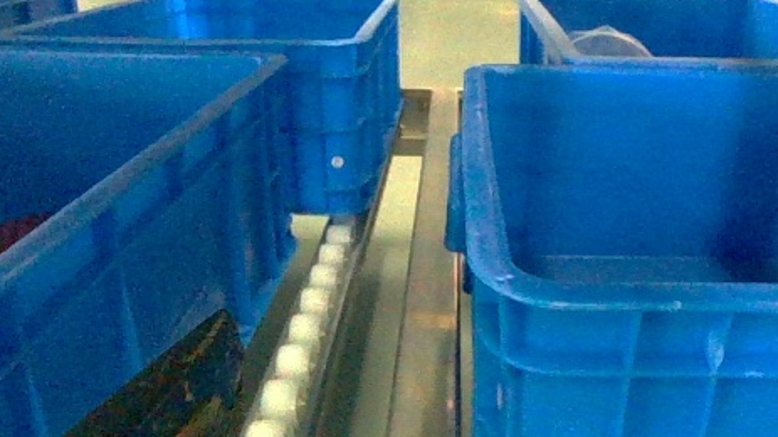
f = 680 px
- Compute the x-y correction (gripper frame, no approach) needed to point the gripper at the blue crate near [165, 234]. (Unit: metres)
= 0.160 left, 0.122 down
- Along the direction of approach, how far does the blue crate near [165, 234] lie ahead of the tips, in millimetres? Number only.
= 205
